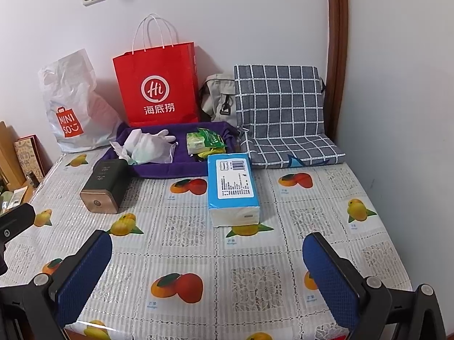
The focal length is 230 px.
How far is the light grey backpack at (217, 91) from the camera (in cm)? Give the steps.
Actual span ≈ 14.4 cm
Edge pixels: (217, 73), (219, 121)
Apparent span = √((219 - 217)² + (121 - 73)²) = 48 px
Distance from the camera = focal length · actual span / apparent span = 230 · 14.4 / 48 = 69.0 cm
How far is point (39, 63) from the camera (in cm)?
62.7
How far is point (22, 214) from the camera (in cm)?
12.2
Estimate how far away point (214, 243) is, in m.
0.380
